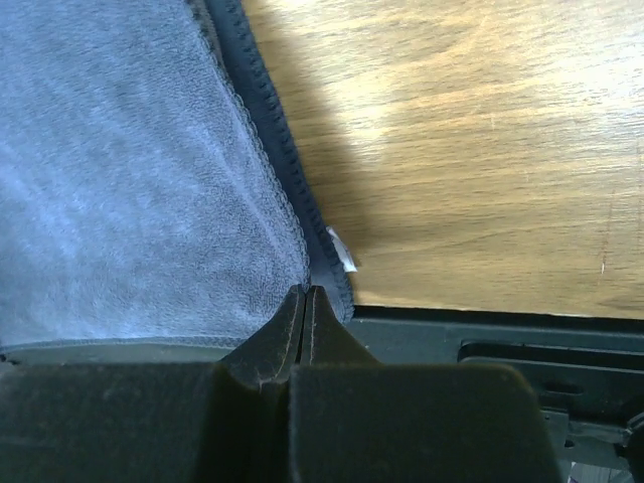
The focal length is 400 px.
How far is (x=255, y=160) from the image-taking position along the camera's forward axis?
0.523ft

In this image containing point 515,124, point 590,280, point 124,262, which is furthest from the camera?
point 124,262

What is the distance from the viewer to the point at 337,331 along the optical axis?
0.326ft

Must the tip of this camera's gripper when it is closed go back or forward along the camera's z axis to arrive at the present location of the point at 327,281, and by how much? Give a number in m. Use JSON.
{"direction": "forward", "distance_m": 0.036}

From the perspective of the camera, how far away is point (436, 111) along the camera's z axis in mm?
134

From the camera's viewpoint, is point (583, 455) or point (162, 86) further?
point (583, 455)

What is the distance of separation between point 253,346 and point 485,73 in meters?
0.107

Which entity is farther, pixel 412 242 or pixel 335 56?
pixel 412 242

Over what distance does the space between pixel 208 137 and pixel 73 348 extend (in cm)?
22.6

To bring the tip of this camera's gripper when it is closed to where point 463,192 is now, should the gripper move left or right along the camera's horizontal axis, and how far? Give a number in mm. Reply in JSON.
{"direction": "right", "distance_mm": 58}

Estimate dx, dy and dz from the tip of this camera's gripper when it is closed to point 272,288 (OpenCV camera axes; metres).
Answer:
(-0.019, 0.002, 0.041)

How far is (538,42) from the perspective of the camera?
0.115m

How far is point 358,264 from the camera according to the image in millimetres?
181

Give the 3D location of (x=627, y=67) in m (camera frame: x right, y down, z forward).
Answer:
(0.086, -0.050, 0.112)

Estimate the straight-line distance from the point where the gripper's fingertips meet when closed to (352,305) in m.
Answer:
0.049

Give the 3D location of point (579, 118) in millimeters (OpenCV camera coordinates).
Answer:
(79, -39, 122)

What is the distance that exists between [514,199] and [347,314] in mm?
94

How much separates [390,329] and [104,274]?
0.172 metres

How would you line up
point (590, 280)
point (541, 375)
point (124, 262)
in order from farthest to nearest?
point (124, 262), point (541, 375), point (590, 280)

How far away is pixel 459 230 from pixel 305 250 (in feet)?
0.210

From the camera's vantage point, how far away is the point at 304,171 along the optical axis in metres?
0.163

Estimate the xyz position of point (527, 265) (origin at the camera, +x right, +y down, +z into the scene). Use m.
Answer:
(0.080, 0.008, 0.155)

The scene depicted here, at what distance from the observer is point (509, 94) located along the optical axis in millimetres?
124

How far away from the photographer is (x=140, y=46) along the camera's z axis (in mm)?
152

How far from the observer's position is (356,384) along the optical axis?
33mm

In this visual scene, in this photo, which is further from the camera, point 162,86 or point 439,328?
point 439,328
